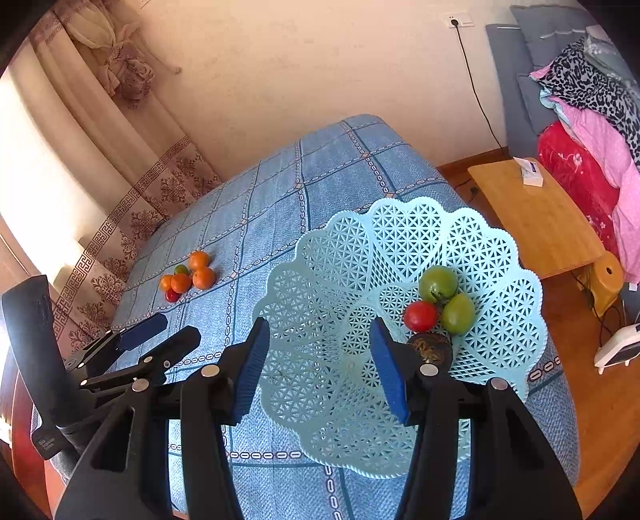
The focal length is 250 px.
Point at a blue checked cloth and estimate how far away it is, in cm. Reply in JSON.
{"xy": [250, 223], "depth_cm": 43.9}
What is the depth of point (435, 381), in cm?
7.0
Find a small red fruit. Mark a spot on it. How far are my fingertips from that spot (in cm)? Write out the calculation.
Where the fingertips would meet: at (319, 330), depth ≈ 12.9 cm
Small red fruit: at (421, 315), depth ≈ 17.1 cm
Forward = object depth − fingertip depth = 17.1 − 12.9 = 4.2 cm
Right of the fingertips ≈ 7.7 cm
Down from the fingertips ≈ 0.3 cm
Straight-line distance = √(forward² + right² + down²) = √(4.2² + 7.7² + 0.3²) = 8.8 cm
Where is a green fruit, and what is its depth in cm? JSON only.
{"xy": [456, 318], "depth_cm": 15.8}
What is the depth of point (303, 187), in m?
0.41
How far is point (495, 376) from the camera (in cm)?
11.9
